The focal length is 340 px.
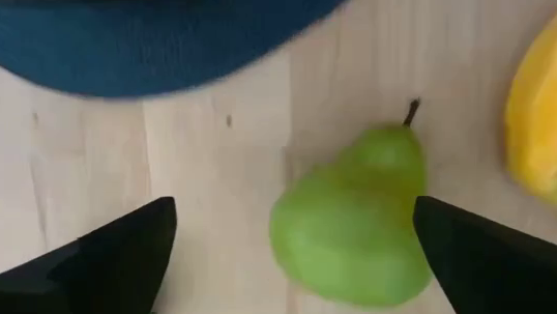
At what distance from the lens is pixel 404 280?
0.428 ft

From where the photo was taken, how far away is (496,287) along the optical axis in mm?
79

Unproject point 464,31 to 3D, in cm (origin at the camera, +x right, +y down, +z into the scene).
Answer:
(9.2, -6.2, 16.6)

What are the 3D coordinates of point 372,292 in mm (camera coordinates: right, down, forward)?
(37, 53, 132)

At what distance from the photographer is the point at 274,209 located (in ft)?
0.49

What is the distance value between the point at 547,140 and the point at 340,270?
0.340 feet

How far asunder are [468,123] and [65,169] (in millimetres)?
253

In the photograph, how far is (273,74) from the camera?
0.619ft

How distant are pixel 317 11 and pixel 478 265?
0.465 feet

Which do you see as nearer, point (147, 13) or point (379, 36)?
point (379, 36)

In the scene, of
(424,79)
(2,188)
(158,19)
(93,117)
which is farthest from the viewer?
(2,188)

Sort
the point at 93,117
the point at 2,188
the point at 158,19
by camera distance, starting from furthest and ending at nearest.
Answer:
the point at 2,188 > the point at 93,117 > the point at 158,19

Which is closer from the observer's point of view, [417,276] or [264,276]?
[417,276]

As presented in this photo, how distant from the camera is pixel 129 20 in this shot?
198 mm

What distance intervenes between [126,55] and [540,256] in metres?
0.21

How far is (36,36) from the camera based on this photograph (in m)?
0.21

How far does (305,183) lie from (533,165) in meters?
0.10

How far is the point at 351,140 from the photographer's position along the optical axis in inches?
7.31

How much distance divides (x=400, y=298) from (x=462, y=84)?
10.9cm

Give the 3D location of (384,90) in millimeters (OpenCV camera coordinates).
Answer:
(56, -35, 178)

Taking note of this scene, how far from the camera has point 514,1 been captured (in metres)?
0.16

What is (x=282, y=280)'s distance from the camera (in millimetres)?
208
